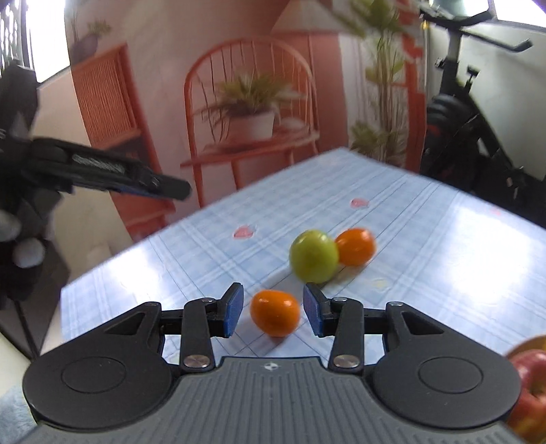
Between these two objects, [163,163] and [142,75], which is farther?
[163,163]

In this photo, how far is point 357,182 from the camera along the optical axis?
0.384 m

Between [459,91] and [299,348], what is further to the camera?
[459,91]

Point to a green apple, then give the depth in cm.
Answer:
(314, 256), 20.6 cm

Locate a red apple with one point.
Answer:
(527, 386)

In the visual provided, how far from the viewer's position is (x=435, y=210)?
0.290m

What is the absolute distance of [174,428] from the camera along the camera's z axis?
1.34 inches

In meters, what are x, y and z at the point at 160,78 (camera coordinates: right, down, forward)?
(-0.319, -0.427, 0.598)

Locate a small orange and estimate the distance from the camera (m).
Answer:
(274, 317), 0.173 m

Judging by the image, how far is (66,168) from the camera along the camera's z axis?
114mm

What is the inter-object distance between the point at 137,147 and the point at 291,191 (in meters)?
0.567

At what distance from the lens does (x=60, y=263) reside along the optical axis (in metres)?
1.087

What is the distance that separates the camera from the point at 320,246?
0.207 m

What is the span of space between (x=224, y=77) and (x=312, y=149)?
1.234 feet

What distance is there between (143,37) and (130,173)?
68.0 cm

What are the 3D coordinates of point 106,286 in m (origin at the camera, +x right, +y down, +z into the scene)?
(-0.204, 0.076, 0.264)

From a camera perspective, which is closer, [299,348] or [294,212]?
[299,348]

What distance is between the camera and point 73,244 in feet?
3.557

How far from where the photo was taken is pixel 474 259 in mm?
207

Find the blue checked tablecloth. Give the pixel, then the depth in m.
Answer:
(426, 239), 0.249 m

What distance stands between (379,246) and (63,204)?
53.59 inches
